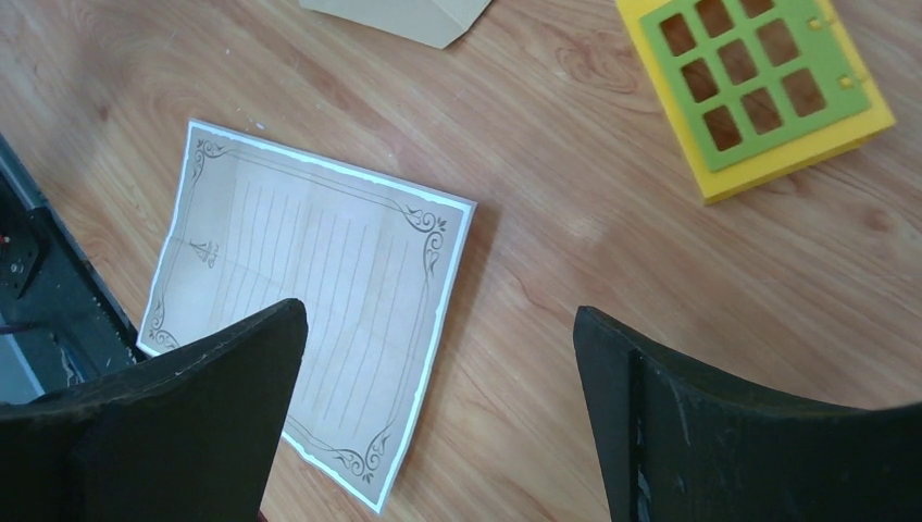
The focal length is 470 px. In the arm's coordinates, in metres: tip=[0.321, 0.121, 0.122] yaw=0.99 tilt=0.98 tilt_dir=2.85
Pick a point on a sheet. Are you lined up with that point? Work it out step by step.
Sheet: pixel (302, 227)
Going straight down, the gripper lands at: (527, 299)
Offset right in the image ≈ -0.156 m
Offset up in the image ≈ 0.047 m
Image right, in the arm's axes = (cos(yaw), sin(yaw)) = (cos(0.99), sin(0.99)) = (0.549, 0.836)
Image up, in the arm's axes = (-sin(yaw), cos(yaw)) = (-0.836, 0.549)
Move = offset right × image right + offset up × image up = -0.156 × (0.549, 0.836) + 0.047 × (-0.836, 0.549) = (-0.125, -0.105) m
Target = tip + move = (0.321, 0.121) + (-0.125, -0.105) = (0.196, 0.016) m
Distance to move = √((-0.125)² + (-0.105)²) = 0.163 m
Lined up (within 0.02 m)? 0.163 ≥ 0.02, so no
